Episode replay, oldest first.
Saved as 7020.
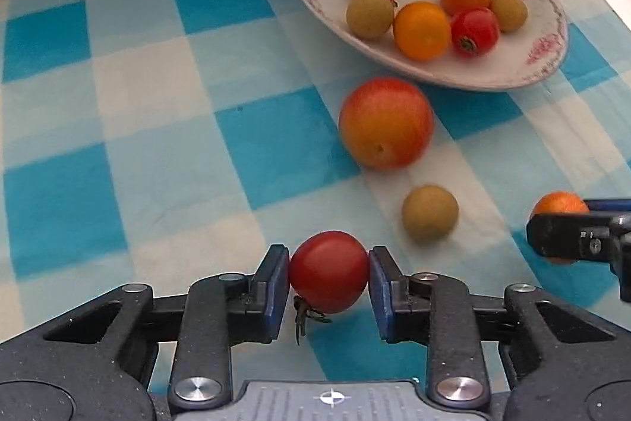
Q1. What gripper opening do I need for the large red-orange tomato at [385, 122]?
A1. 1.6 inches

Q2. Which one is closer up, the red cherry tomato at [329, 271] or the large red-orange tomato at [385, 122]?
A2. the red cherry tomato

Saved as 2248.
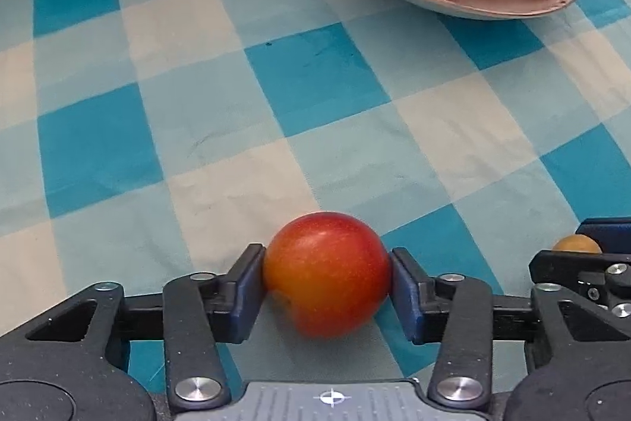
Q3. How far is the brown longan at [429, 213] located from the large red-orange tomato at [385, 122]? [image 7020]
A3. 1.7 inches

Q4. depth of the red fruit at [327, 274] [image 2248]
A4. 4.9 inches

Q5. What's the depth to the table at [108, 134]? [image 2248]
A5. 7.2 inches

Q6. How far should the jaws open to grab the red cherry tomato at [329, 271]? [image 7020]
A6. 1.0 inches

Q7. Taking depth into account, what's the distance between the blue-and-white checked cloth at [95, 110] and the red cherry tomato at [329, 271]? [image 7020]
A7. 5.6 inches

